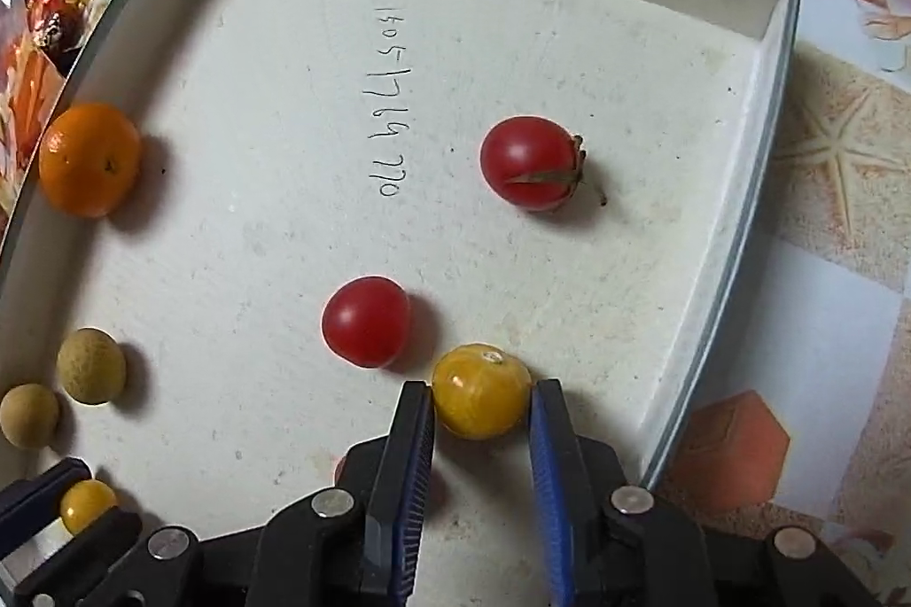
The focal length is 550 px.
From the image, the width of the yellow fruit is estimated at 0.021 metres.
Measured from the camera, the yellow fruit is 0.114 metres away.
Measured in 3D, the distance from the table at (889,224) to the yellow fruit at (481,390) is 0.120 metres.
